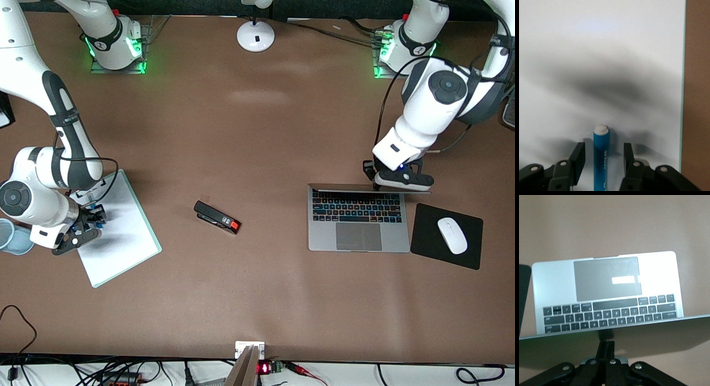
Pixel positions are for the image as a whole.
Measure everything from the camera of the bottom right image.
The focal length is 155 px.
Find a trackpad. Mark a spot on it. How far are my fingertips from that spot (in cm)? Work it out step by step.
Where the fingertips would meet: at (607, 350), depth ≈ 16.4 cm
Trackpad: at (607, 278), depth ≈ 32.3 cm
Ahead = object depth - fingertip depth = 32.3 - 16.4 = 15.9 cm
Right of the fingertips ≈ -0.8 cm
Down from the fingertips ≈ -9.0 cm
Distance = √(ahead² + right² + down²) = √(15.9² + (-0.8)² + (-9.0)²) = 18.3 cm
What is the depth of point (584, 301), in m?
0.316
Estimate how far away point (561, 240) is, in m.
0.329
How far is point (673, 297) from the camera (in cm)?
33.0
